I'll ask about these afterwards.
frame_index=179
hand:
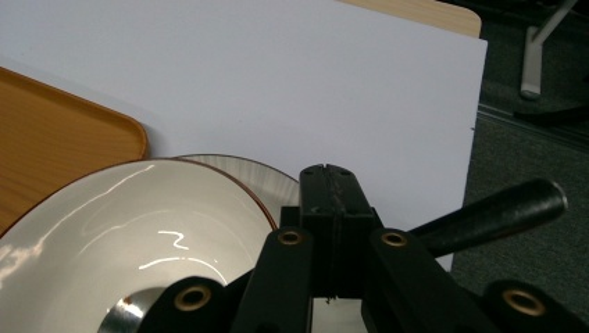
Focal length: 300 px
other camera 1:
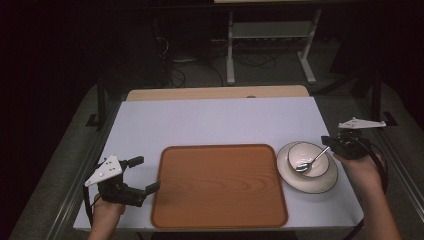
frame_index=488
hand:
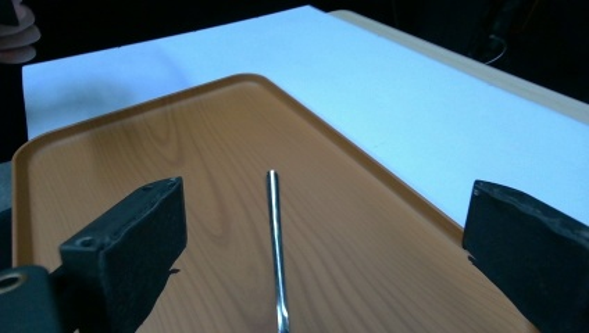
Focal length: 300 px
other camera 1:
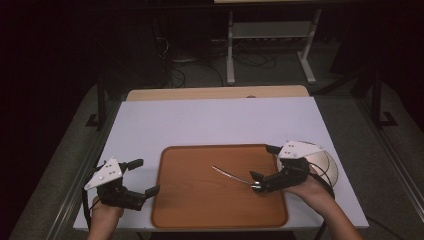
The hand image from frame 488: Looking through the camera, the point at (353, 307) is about 7.4 inches away.
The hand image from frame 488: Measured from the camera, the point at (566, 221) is 2.5 inches away.
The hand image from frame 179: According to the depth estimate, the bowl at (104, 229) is 5.3 inches from the camera.
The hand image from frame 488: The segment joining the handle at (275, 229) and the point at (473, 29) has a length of 55.1 inches.
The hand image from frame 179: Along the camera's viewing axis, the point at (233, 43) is 11.6 inches out.
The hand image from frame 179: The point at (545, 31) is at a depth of 52.9 inches.
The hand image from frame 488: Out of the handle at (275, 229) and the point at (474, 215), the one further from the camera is the handle at (275, 229).
